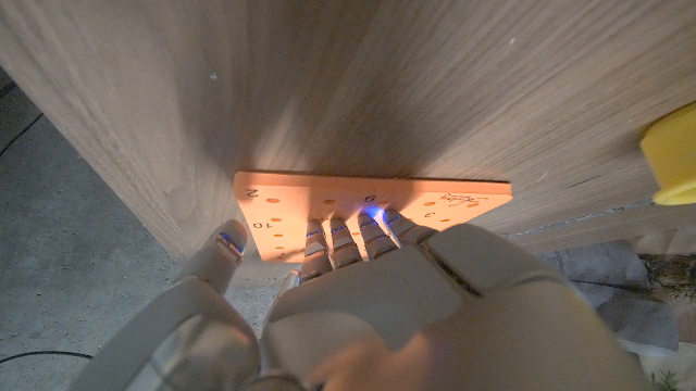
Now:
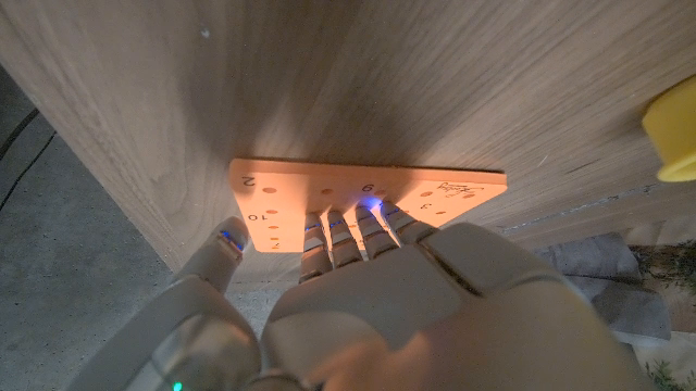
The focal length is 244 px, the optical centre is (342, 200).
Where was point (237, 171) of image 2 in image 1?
[241, 183]
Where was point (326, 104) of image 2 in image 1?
[327, 131]
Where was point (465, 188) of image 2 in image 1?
[469, 198]
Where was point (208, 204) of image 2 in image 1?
[217, 213]
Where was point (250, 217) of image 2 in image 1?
[255, 225]
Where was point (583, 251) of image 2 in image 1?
[591, 257]
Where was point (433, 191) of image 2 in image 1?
[436, 201]
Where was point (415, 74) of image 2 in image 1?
[411, 105]
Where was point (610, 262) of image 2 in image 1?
[619, 269]
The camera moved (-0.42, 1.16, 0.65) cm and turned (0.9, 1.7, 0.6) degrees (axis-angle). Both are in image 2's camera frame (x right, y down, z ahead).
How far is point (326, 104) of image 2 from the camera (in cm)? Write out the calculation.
In image 1: (327, 131)
Lens distortion: small, but non-square pixels can throw off triangulation
Estimated depth ≈ 11.2 cm
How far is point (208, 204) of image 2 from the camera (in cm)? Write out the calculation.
In image 1: (217, 213)
Lens distortion: small
Corrected for the turn = (217, 213) rotated by (-0.9, -1.7, -0.6) degrees = (208, 218)
Parallax in y = 218 - 204 = 14 px
Pixels from centre = 218 - 200 = 18 px
Depth = (focal length · move down - pixels from centre · move ahead) / parallax = (244 · 1.16 - 18 · 0.65) / 14 = (283.04 - 11.7) / 14 = 271.34 / 14 = 19.4 cm
